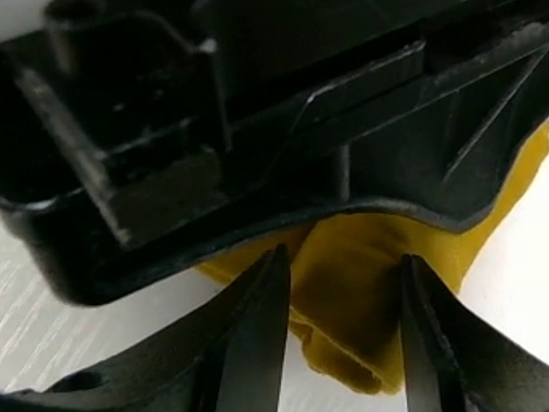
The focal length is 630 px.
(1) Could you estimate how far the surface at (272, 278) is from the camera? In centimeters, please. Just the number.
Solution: 12.9
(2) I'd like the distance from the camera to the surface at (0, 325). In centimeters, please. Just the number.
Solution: 16.0
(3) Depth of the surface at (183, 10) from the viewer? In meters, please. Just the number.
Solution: 0.052
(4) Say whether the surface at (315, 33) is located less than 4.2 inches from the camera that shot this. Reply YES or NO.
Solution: YES
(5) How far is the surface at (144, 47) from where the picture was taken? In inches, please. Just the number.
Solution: 2.1
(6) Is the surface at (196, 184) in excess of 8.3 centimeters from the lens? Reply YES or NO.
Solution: NO
